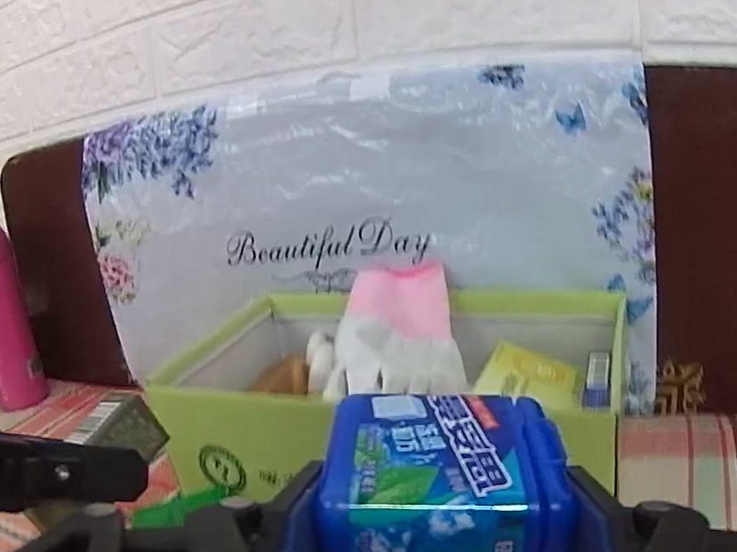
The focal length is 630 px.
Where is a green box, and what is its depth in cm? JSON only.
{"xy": [237, 417], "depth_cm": 33.9}
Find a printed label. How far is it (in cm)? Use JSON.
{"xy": [441, 500], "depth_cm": 11.4}
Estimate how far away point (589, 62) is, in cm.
37.8
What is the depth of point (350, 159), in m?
0.44
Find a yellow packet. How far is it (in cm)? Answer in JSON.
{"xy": [528, 376], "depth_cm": 39.1}
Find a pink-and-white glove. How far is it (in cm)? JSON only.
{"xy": [401, 332], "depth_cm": 42.2}
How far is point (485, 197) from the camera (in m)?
0.42
